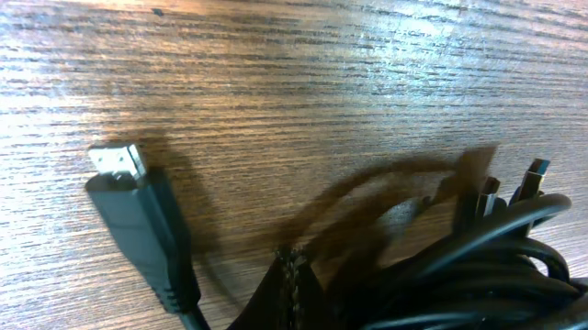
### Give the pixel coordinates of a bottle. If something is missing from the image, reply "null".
null

